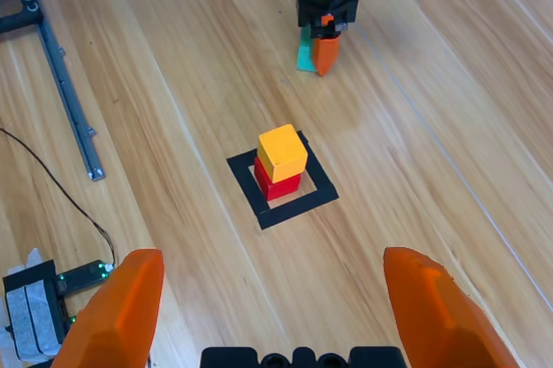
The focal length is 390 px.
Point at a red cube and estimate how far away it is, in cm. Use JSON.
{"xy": [273, 191], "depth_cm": 44.8}
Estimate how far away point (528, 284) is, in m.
0.446
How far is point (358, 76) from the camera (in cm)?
53.1
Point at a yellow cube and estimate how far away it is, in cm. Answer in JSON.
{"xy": [283, 154], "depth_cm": 40.1}
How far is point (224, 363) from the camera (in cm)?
8.2
